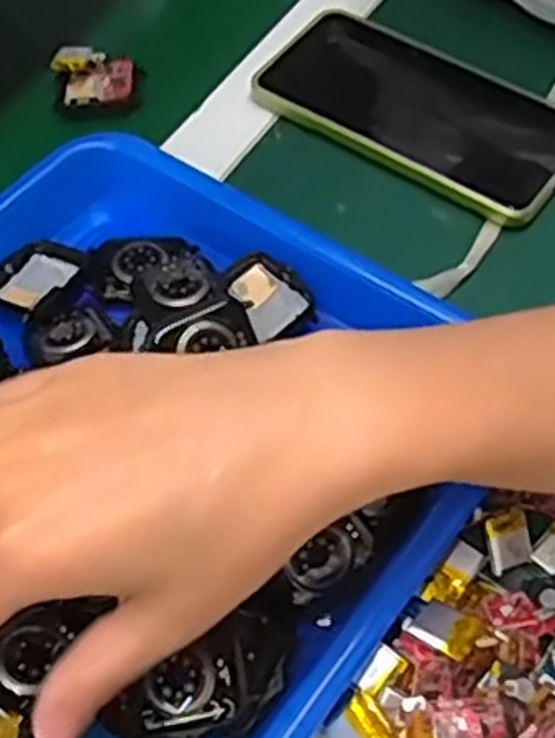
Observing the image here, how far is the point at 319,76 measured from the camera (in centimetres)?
62.2

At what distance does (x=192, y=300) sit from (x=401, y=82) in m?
0.28

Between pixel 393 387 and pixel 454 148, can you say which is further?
pixel 454 148

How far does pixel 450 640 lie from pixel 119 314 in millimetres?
187

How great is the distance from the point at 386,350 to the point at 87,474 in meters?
0.09

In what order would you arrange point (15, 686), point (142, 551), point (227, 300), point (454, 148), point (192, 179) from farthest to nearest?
point (454, 148)
point (192, 179)
point (227, 300)
point (15, 686)
point (142, 551)

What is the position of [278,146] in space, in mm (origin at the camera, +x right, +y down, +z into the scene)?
(0, -112, 481)

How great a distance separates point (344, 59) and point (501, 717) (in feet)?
1.44

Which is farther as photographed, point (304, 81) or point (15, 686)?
point (304, 81)

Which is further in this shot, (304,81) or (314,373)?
(304,81)

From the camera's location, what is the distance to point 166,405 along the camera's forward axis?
0.25 m

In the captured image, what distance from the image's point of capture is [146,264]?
1.339 feet

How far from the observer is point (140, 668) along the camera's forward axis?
0.26 metres

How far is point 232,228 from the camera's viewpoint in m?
0.42

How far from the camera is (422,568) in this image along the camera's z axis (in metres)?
0.34

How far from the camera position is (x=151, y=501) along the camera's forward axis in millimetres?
236

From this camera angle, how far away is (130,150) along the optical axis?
431mm

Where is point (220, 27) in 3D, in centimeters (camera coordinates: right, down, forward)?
(-6.1, -36.4, 101.8)

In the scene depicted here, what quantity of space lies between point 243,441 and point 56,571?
0.06m

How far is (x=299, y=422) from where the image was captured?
24.2 centimetres

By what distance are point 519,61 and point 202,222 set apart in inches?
8.25

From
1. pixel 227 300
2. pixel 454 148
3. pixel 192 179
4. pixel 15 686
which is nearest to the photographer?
pixel 15 686

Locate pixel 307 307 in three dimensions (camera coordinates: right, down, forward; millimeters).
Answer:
(13, -26, 400)
